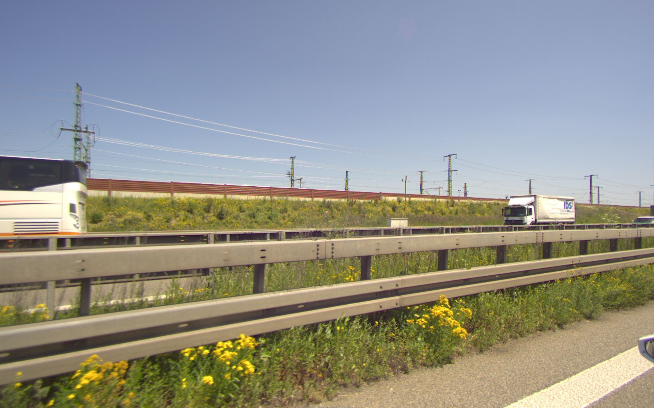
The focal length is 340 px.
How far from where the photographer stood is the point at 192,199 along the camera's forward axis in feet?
101

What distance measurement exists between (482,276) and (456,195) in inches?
1982

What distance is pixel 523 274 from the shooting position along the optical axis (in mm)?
4785

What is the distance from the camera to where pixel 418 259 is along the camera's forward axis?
6.48 m

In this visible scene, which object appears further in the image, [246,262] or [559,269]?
[559,269]

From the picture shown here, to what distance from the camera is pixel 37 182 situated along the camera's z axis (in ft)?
36.5

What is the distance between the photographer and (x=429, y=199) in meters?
46.1

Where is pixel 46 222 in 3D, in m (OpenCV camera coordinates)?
(-9.41, 0.52, 11.14)

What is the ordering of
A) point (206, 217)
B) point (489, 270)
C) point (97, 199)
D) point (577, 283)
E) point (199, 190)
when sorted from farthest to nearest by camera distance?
point (199, 190) → point (206, 217) → point (97, 199) → point (577, 283) → point (489, 270)

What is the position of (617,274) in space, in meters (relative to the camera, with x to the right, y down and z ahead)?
(4.96, 1.14, 5.78)

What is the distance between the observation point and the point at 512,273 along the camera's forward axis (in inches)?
185

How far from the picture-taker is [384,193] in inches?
1759

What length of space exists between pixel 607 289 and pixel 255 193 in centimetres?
3333

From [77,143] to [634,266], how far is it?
152 ft

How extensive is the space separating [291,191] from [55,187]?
27.4 metres

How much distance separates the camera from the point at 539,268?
505cm

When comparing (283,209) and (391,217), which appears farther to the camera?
(283,209)

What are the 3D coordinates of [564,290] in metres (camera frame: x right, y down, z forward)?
(3.46, 1.19, 4.93)

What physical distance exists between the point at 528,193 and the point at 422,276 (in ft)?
117

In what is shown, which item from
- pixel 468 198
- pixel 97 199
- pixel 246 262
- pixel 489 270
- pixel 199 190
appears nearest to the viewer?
pixel 246 262

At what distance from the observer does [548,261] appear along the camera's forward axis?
5.29 meters

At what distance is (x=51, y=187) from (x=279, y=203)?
944 inches
